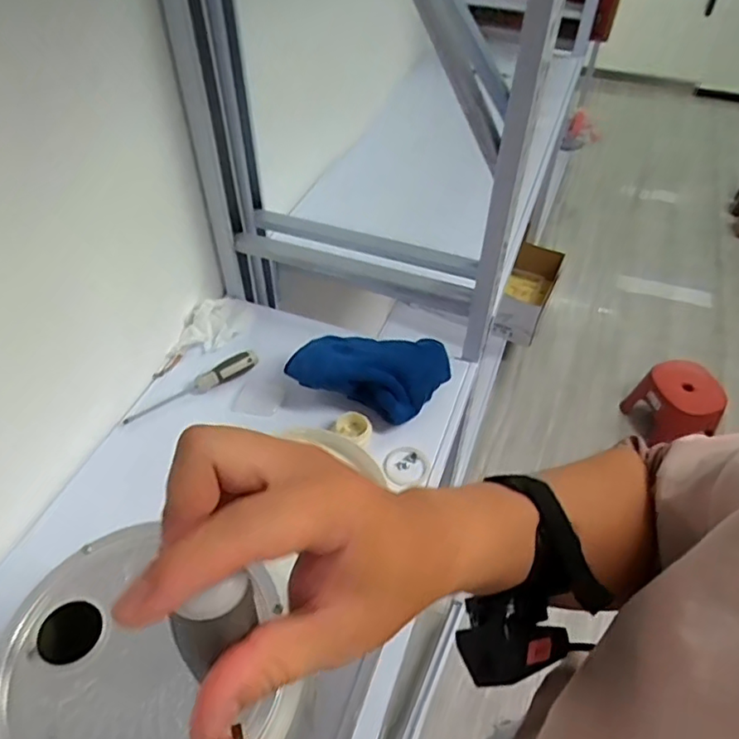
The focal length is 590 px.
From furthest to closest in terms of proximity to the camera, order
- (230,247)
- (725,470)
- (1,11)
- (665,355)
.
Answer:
(665,355) → (230,247) → (1,11) → (725,470)

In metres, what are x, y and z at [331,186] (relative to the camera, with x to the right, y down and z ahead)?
(-0.059, -0.285, 0.913)

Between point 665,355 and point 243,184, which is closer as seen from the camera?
point 243,184

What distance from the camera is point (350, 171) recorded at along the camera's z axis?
2.840 feet

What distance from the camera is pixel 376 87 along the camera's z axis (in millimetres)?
706

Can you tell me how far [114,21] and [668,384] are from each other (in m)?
1.74

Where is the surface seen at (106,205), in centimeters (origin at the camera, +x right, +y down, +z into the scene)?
(-32.4, -20.2, 72.3)

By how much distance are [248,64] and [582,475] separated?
2.364 feet

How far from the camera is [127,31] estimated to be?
0.63m

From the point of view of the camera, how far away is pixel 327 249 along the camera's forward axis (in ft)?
2.82

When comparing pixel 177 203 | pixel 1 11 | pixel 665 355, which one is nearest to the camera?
pixel 1 11

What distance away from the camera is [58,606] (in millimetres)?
403

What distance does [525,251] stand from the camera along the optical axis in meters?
1.99

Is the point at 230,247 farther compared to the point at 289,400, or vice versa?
the point at 230,247

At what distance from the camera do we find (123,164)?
2.334 ft

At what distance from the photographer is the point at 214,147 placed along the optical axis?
753 mm

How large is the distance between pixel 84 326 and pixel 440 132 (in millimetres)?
509

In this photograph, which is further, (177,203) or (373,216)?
(373,216)

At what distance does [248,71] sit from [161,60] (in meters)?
0.18

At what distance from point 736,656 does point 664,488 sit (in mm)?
132

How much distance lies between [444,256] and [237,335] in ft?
1.03

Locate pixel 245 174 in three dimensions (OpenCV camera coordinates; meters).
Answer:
(-0.174, -0.273, 0.822)

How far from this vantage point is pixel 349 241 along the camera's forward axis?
0.86 metres
